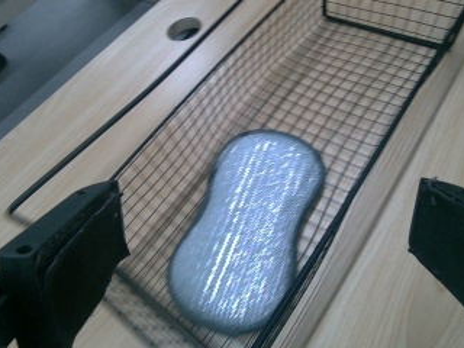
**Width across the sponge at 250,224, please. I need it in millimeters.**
The real width of the sponge at 250,224 is roughly 83mm.

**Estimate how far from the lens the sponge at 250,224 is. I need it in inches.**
The sponge at 250,224 has a depth from the camera of 10in.

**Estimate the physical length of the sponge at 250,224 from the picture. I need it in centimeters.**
At its longest, the sponge at 250,224 measures roughly 17cm.

